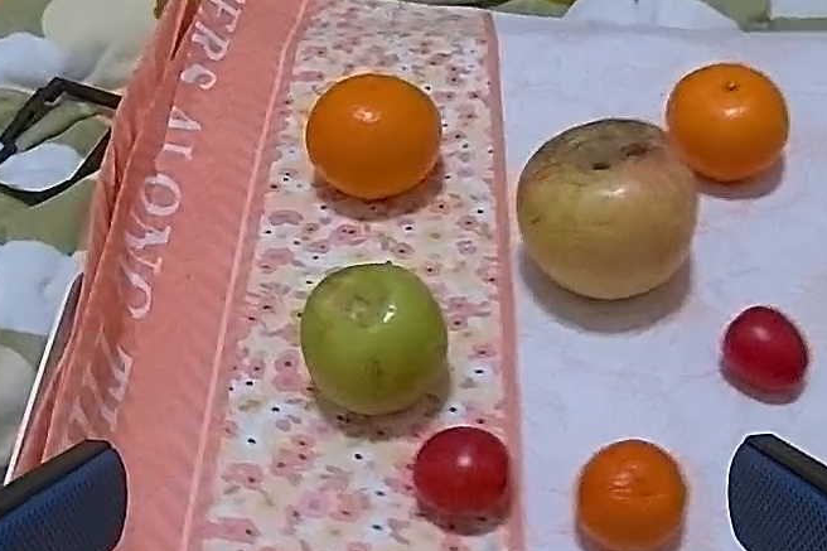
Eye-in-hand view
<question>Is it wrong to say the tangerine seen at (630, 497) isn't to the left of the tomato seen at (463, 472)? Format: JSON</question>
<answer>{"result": "no"}</answer>
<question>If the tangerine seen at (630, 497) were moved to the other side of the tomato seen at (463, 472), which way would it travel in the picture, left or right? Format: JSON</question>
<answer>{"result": "left"}</answer>
